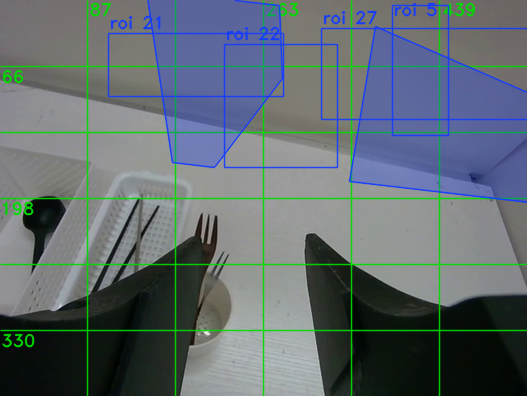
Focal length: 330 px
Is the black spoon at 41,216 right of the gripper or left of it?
left
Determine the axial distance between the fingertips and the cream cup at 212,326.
about 0.050 meters
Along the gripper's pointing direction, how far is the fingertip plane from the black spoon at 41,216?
about 0.160 meters
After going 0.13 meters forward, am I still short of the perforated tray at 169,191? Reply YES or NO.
YES
